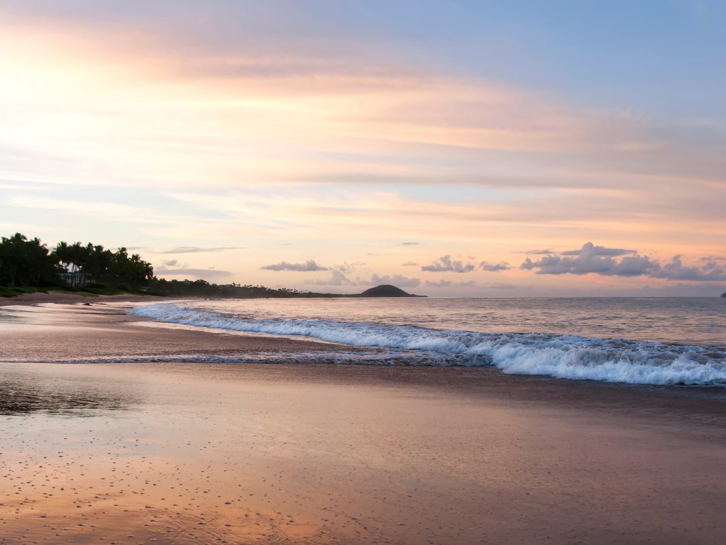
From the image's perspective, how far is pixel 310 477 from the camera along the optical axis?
6667 millimetres

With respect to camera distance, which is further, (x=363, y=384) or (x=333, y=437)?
(x=363, y=384)

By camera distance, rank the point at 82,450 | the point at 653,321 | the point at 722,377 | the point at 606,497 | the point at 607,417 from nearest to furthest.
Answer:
the point at 606,497 → the point at 82,450 → the point at 607,417 → the point at 722,377 → the point at 653,321

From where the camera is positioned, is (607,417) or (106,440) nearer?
(106,440)

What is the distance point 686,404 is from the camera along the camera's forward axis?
12409mm

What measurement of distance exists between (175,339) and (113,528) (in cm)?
2273

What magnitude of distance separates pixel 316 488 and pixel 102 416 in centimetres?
474

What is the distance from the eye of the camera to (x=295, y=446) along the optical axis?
315 inches

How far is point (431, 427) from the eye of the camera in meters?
9.55

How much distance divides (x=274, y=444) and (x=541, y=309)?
72273mm

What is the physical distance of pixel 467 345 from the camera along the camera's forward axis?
23.5 m

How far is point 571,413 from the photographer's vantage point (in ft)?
36.5

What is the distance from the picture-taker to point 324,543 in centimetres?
493

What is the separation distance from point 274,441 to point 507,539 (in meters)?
3.95

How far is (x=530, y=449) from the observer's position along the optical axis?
26.9 ft

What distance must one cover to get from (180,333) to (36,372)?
16752mm

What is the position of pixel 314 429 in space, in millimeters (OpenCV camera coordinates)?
(-712, 2313, 9111)

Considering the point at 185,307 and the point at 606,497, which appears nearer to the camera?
the point at 606,497

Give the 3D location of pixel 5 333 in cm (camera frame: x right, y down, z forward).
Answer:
(-1491, 254, 2599)

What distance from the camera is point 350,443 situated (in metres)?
8.29

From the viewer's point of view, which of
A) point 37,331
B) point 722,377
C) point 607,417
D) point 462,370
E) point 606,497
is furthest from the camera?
point 37,331

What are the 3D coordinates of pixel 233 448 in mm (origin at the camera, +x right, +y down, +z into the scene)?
(-1632, 2219, 7806)

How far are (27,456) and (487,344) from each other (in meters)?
17.9
